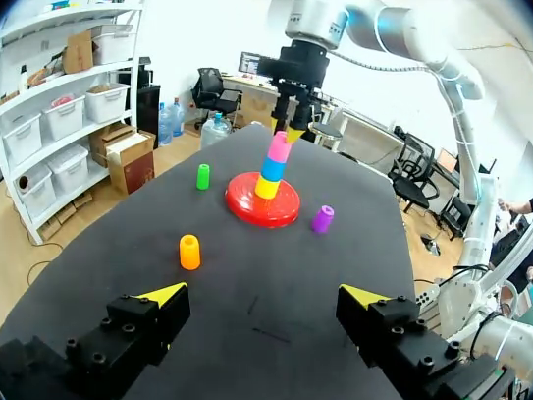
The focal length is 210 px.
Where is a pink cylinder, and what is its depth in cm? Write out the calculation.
Location: (281, 148)
Endpoints: (275, 160), (285, 133)
Span in pixels = √((285 - 275)² + (160 - 133)²) = 29 px
Physical span ≈ 5.6 cm
Depth = focal length × physical span / span in pixels = 210 × 5.6 / 29 = 40.6 cm
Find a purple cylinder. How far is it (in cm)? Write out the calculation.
Location: (322, 220)
Endpoints: (316, 232), (329, 206)
Span in pixels = √((329 - 316)² + (232 - 206)²) = 29 px
Physical span ≈ 6.2 cm
Depth = focal length × physical span / span in pixels = 210 × 6.2 / 29 = 44.9 cm
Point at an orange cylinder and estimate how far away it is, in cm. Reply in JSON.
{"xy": [189, 243], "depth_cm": 28.8}
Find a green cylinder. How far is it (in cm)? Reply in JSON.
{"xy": [204, 169], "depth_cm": 43.2}
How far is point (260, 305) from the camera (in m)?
0.292
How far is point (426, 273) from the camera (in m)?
1.467
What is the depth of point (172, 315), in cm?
7.9
